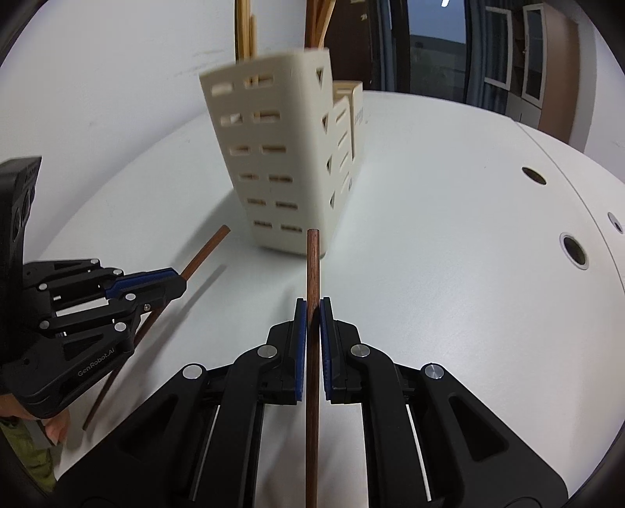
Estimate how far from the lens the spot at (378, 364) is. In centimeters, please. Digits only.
7.1
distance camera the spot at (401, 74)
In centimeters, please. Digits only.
222.4
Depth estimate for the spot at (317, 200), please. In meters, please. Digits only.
0.156
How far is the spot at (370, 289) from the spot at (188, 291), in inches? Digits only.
6.1
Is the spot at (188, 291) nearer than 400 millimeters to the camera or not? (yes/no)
yes
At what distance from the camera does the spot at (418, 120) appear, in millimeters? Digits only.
432
